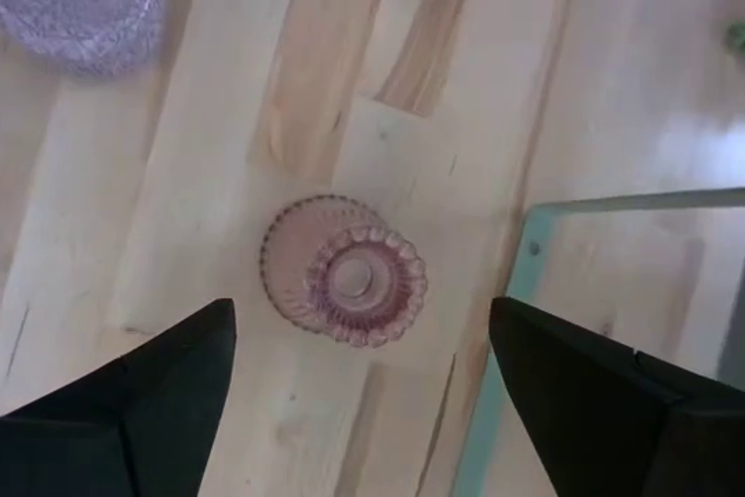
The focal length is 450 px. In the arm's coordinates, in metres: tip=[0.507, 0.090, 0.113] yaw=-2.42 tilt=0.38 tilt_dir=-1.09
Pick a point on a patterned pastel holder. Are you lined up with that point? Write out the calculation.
Patterned pastel holder: pixel (341, 267)
Spot straight below the gripper: (353, 304)
Offset right in the image: about -0.004 m
Offset up in the image: about 0.013 m
Image right, in the arm's axes = (cos(yaw), sin(yaw)) = (cos(-2.42), sin(-2.42)) = (-0.751, -0.661)
Image up, in the arm's axes = (-sin(yaw), cos(yaw)) = (0.661, -0.751)
Move = offset right * image right + offset up * image up = -0.004 * (-0.751, -0.661) + 0.013 * (0.661, -0.751) = (0.012, -0.007) m
Goal = tip + move = (0.507, 0.090) + (0.012, -0.007) = (0.519, 0.083) m
Length of the move = sqrt(0.012^2 + (-0.007)^2) = 0.014 m
Lined up (within 0.02 m)? 0.014 < 0.02, so yes
